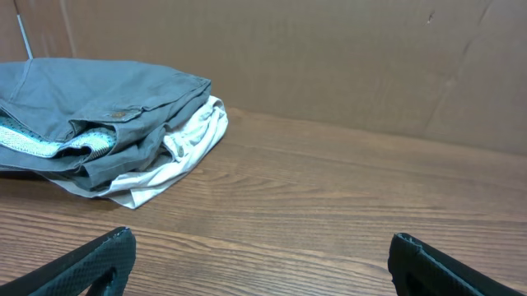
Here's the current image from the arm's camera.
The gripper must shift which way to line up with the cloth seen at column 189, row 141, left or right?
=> left
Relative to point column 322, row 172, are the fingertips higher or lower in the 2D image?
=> lower
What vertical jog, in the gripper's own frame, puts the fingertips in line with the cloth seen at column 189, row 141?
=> down 9.5 centimetres
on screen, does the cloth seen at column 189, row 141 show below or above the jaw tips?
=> above
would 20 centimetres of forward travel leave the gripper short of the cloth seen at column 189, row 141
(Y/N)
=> Y
